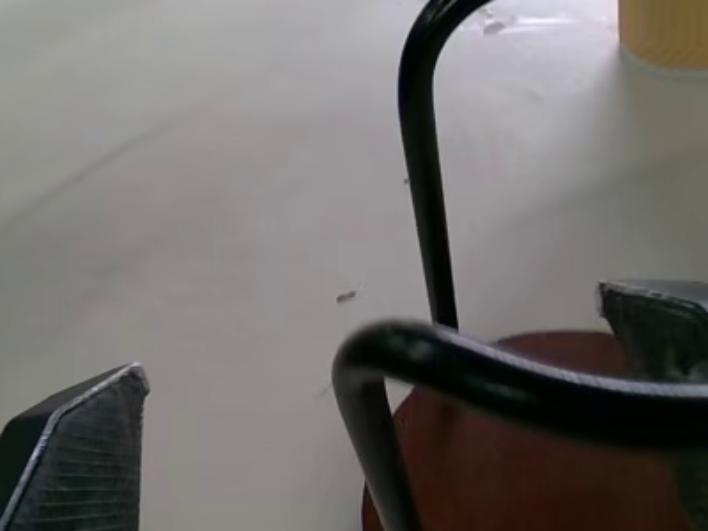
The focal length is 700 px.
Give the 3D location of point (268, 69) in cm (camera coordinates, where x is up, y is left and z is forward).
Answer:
(9.3, 4.2, 34.1)

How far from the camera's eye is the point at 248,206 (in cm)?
27.5

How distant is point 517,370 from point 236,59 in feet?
1.054

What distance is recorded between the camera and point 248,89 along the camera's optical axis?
1.096ft

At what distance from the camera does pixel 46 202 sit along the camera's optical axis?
0.305m

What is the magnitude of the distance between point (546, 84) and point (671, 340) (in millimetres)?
223

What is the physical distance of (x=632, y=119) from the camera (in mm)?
268

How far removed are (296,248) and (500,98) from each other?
4.17 inches

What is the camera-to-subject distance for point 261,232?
0.264 metres

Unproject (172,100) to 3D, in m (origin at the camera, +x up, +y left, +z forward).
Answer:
(0.081, 0.089, 0.344)

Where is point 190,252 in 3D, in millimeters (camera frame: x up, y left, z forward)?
(5, 63, 264)

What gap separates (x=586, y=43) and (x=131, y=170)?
0.201 meters

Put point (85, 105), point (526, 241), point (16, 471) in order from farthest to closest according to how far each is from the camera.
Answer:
1. point (85, 105)
2. point (526, 241)
3. point (16, 471)

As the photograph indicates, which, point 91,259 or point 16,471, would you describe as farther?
point 91,259

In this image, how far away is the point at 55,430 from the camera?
2.85 inches

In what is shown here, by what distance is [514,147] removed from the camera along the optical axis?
26.8cm

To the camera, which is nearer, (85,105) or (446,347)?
(446,347)

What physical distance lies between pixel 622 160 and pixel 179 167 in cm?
17.7

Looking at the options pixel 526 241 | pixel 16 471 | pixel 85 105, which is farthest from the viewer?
pixel 85 105

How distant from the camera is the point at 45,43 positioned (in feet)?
1.364

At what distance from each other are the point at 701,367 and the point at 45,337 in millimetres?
227

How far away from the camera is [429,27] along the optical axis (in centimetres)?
11.3

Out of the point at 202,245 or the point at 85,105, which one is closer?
the point at 202,245
